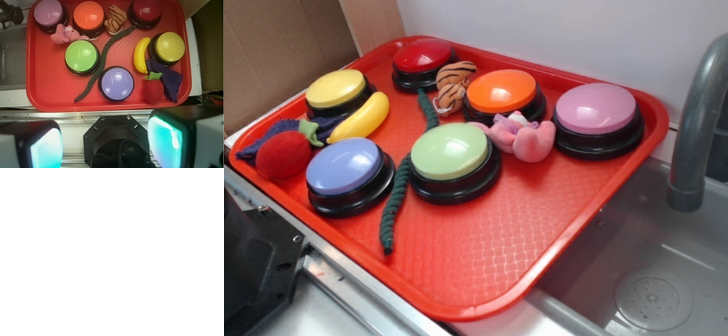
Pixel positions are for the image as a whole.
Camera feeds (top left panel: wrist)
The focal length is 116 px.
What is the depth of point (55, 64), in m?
0.292
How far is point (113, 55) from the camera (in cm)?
28.9
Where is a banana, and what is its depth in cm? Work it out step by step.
Location: (140, 54)
Endpoints: (139, 71), (143, 38)
Size in the image = √((143 - 139)² + (71 - 38)²) = 33 px
True size ≈ 8.4 cm
Distance = focal length · true size / size in the image = 116 · 8.4 / 33 = 29.5 cm
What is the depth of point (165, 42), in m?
0.257
